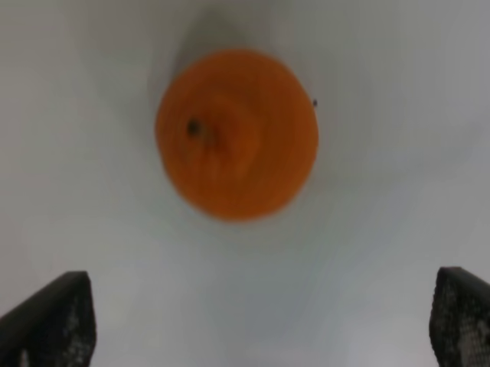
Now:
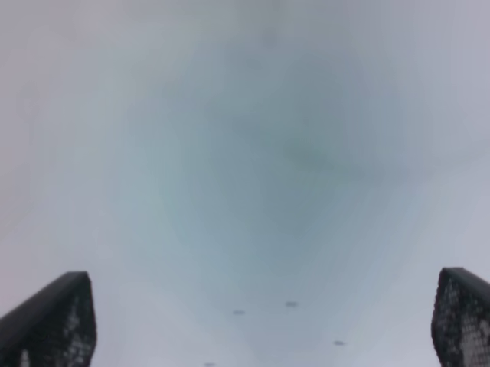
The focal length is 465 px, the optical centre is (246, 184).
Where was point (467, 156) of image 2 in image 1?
out of view
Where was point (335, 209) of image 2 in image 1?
out of view
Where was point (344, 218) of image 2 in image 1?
out of view
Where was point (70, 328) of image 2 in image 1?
on the gripper
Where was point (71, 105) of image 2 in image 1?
out of view
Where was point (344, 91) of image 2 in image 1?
out of view
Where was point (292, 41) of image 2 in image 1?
out of view
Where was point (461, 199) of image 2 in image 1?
out of view
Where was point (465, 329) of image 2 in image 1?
on the gripper
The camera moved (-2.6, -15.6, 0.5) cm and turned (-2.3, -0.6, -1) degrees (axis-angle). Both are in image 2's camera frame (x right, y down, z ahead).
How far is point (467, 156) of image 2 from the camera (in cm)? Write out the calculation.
In image 1: out of view, so can't triangulate
Depth by eye ≈ 26.4 cm
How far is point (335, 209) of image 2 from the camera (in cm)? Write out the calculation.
In image 1: out of view, so can't triangulate
Depth by eye ≈ 26.8 cm
